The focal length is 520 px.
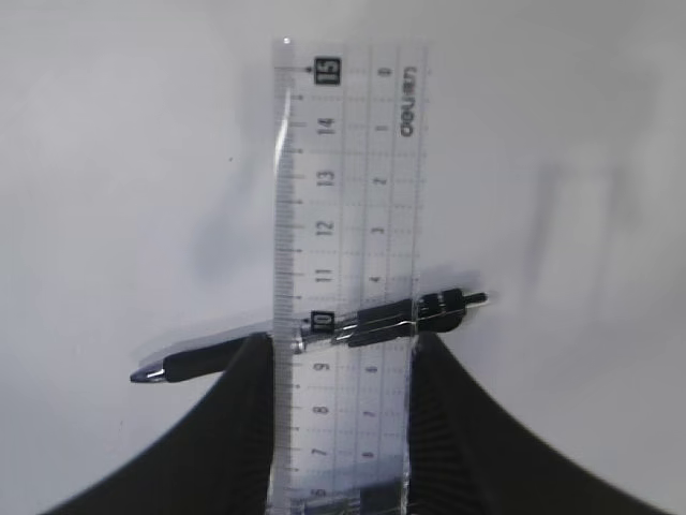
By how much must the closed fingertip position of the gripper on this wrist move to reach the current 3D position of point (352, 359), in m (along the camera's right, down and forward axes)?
(0.003, 0.003, 0.001)

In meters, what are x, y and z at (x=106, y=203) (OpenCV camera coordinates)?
(-0.099, -0.014, 0.219)

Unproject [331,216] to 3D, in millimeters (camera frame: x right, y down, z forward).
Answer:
(-3, -5, 113)

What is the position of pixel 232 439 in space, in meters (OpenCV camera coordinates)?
(-0.016, 0.029, 0.076)

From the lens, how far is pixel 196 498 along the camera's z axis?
6.2 centimetres

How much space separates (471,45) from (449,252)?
0.081 m

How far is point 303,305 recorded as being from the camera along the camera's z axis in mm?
118

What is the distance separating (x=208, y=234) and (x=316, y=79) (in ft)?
0.411

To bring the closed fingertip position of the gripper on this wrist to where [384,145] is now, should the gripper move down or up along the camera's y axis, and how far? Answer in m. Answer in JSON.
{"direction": "up", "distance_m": 0.045}

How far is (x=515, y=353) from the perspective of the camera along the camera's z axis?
21.5 cm

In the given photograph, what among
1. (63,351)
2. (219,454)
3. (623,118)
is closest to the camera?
(219,454)

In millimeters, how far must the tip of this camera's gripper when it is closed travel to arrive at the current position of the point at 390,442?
26

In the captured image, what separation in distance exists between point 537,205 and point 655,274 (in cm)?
5.3

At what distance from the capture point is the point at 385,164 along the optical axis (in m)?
0.111

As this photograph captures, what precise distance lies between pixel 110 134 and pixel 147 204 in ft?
0.104

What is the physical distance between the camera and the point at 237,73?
0.211 metres

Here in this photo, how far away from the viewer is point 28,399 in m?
0.228

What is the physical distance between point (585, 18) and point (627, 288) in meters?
0.105

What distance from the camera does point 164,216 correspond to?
218 millimetres

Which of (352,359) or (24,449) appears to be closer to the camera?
(352,359)

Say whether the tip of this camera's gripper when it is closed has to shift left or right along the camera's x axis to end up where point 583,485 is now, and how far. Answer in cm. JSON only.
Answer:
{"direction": "right", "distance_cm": 3.0}

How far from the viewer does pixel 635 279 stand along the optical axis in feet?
0.686

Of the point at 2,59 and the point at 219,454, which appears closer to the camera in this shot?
the point at 219,454

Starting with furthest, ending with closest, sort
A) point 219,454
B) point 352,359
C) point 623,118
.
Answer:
point 623,118
point 352,359
point 219,454

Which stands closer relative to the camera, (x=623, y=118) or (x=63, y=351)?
(x=623, y=118)

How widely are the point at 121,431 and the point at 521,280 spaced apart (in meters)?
0.179

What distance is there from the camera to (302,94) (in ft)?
0.354
